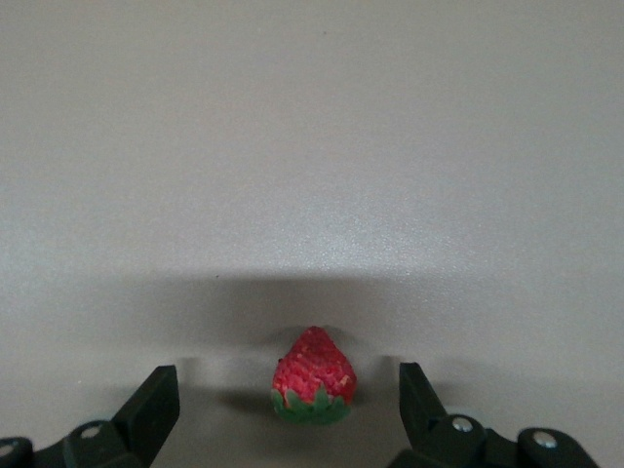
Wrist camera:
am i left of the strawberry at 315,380 yes
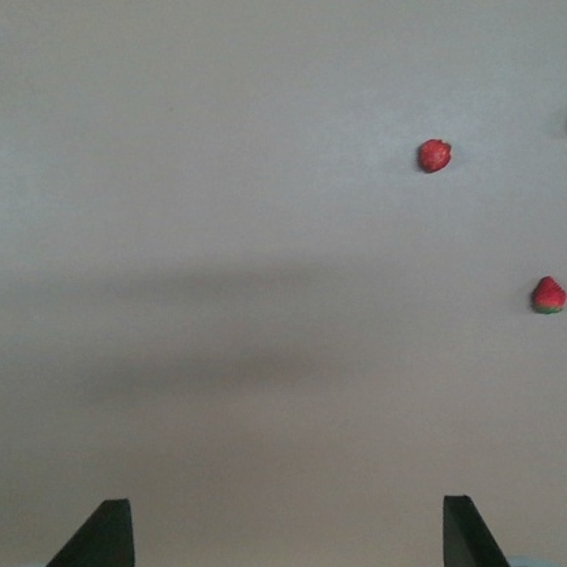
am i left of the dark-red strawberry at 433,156 yes
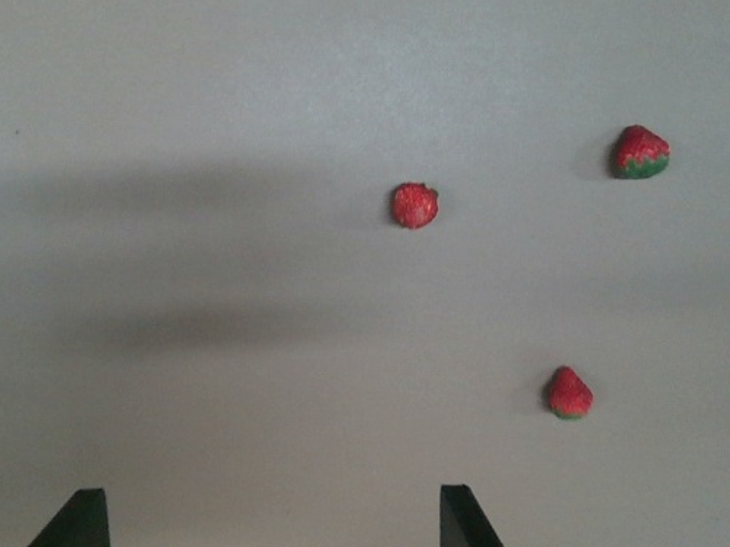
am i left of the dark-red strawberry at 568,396 yes
